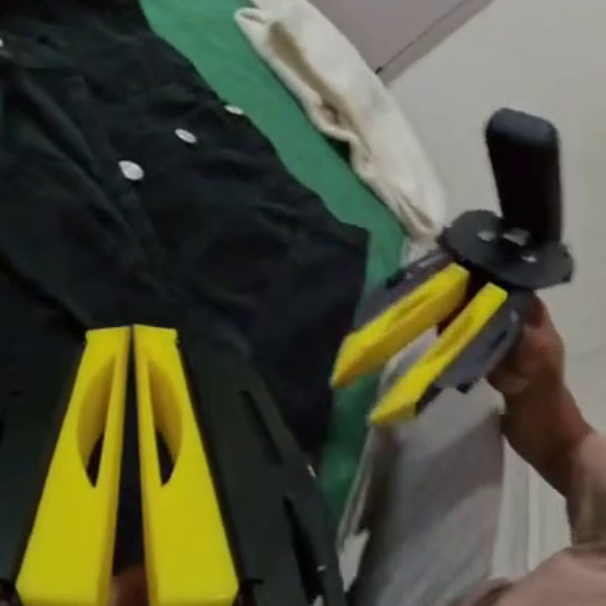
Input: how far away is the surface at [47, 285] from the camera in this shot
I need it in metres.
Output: approx. 0.207 m
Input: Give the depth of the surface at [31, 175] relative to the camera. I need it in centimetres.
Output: approx. 22.7 cm
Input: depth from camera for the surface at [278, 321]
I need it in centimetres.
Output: approx. 35.9 cm
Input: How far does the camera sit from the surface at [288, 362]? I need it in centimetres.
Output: approx. 35.1 cm
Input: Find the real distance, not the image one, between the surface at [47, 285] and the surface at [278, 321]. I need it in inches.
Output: approx. 7.6 in
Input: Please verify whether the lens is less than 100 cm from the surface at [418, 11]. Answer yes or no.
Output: no
